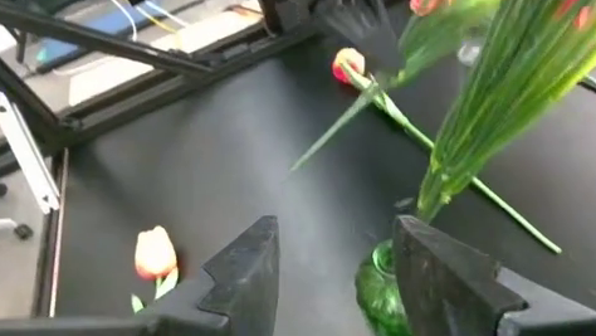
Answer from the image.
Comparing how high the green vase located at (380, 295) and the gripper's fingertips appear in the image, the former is lower.
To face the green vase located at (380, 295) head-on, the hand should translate 1.6 in right and 5.0 in down.
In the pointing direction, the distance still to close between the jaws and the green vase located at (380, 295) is 5.2 in.
